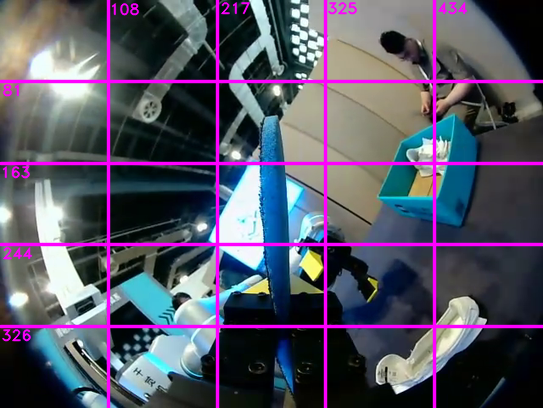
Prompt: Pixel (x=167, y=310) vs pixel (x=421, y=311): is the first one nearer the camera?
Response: No.

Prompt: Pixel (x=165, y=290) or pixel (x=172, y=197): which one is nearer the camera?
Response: Should be pixel (x=165, y=290).

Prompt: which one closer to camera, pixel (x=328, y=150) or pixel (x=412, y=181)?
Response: Pixel (x=412, y=181) is nearer.

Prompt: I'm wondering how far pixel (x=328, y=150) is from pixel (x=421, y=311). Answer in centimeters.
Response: Around 206 centimetres.

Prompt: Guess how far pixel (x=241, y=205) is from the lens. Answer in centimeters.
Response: Roughly 191 centimetres.

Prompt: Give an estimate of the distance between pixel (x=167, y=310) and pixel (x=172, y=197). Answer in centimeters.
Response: They're about 380 centimetres apart.

